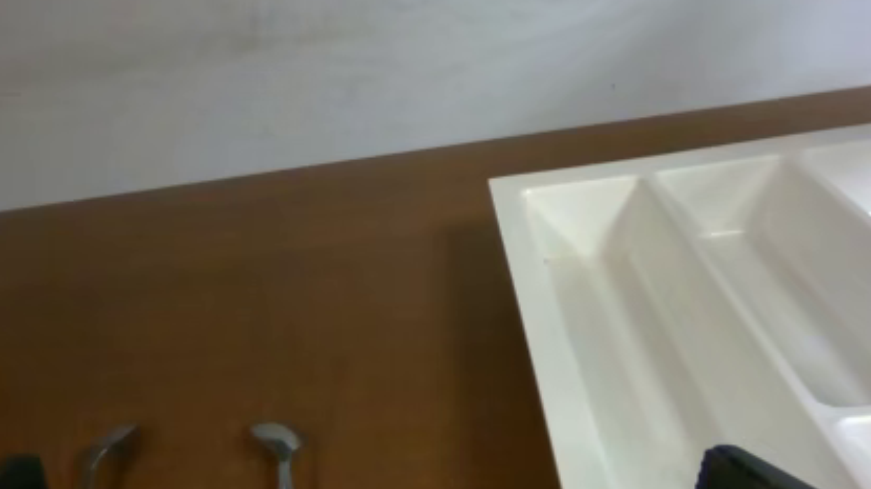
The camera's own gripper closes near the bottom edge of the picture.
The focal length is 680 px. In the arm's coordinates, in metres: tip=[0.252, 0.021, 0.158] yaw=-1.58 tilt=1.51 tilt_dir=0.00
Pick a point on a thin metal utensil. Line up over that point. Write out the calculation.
Thin metal utensil: pixel (108, 445)
Where the gripper would land: below the image
Gap right in the image ~ -0.169 m
Gap up in the image ~ 0.185 m
Image right, in the arm's axes = (cos(yaw), sin(yaw)) = (cos(-1.58), sin(-1.58)) = (-0.009, -1.000)
Image up, in the arm's axes = (-sin(yaw), cos(yaw)) = (1.000, -0.009)
Move = gap right * image right + gap up * image up = -0.169 * (-0.009, -1.000) + 0.185 * (1.000, -0.009) = (0.187, 0.167) m
Goal = tip + move = (0.252, 0.021) + (0.187, 0.167) = (0.439, 0.188) m
Length of the move = sqrt(0.187**2 + 0.167**2) = 0.251 m
Already lined up (within 0.02 m)? 0.251 >= 0.02, so no
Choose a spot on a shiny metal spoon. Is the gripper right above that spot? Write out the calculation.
Shiny metal spoon: pixel (275, 435)
Where the gripper would land: below the image
Gap right in the image ~ -0.078 m
Gap up in the image ~ 0.177 m
Image right, in the arm's axes = (cos(yaw), sin(yaw)) = (cos(-1.58), sin(-1.58)) = (-0.009, -1.000)
Image up, in the arm's axes = (-sin(yaw), cos(yaw)) = (1.000, -0.009)
Move = gap right * image right + gap up * image up = -0.078 * (-0.009, -1.000) + 0.177 * (1.000, -0.009) = (0.178, 0.076) m
Goal = tip + move = (0.252, 0.021) + (0.178, 0.076) = (0.430, 0.097) m
Length of the move = sqrt(0.178**2 + 0.076**2) = 0.194 m
Lined up (within 0.02 m)? 0.194 >= 0.02, so no
